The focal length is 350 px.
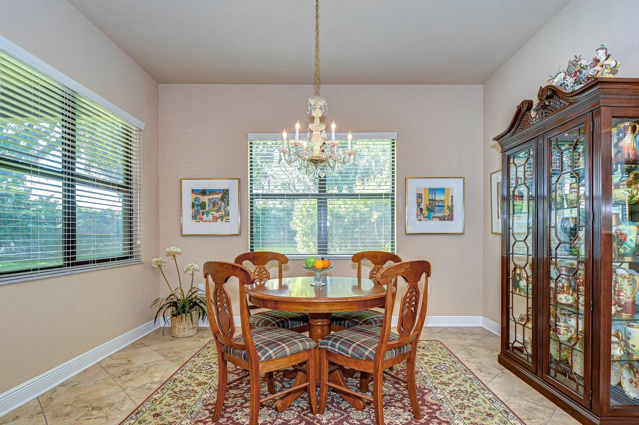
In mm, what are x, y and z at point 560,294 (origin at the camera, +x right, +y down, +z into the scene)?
(1639, 558, 2351)

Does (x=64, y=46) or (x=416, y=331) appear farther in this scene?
(x=64, y=46)

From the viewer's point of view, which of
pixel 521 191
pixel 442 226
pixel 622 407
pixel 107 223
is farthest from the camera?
pixel 442 226

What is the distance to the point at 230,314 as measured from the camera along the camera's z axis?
2.10 metres

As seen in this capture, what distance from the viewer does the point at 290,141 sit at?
262 centimetres

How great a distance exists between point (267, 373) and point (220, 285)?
0.80m

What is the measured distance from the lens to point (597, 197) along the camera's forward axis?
80.3 inches

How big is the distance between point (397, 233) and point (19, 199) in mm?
3548

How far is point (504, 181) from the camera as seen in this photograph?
3.03 m

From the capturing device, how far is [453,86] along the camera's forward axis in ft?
14.4

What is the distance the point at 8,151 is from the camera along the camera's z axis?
7.71 ft

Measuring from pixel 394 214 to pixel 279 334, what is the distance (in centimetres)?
250

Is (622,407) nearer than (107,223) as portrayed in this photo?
Yes

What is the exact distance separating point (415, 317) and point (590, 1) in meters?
2.66

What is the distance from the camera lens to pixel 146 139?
13.5 ft

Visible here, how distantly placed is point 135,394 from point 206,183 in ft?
8.10

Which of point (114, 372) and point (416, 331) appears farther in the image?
point (114, 372)

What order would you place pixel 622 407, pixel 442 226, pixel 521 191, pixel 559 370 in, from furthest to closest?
pixel 442 226
pixel 521 191
pixel 559 370
pixel 622 407

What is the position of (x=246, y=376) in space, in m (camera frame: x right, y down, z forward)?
(-0.51, 1.16, 2.46)

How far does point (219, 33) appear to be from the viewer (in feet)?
10.7

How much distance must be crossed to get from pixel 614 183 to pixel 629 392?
1243 mm

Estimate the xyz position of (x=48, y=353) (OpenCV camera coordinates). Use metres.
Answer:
(-2.00, 1.05, 2.63)

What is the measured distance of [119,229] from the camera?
3605mm
